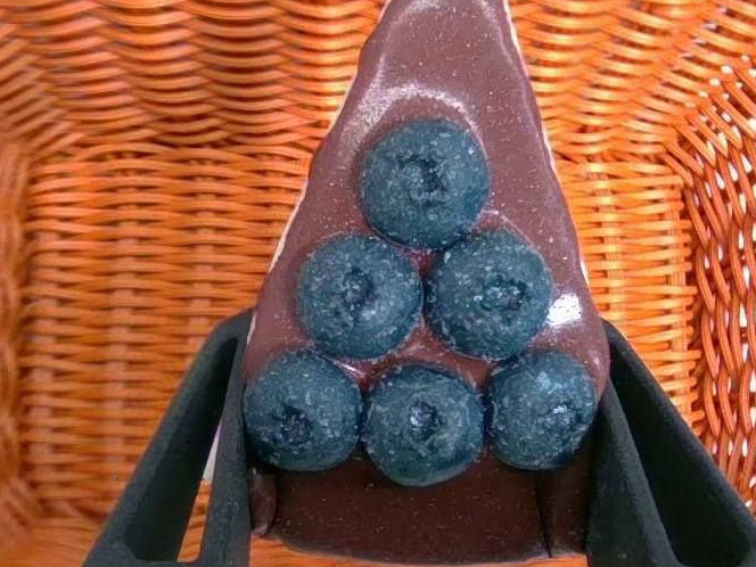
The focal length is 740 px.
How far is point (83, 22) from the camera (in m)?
0.200
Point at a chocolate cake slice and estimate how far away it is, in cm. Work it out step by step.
Location: (424, 296)
Endpoints: (276, 257), (580, 257)
Size in pixels = 580 - 276 = 304 px
True size: about 3.7 cm
Depth = focal length * true size / size in pixels = 740 * 3.7 / 304 = 9.0 cm
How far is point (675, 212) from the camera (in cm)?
25.5
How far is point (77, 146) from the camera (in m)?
0.240
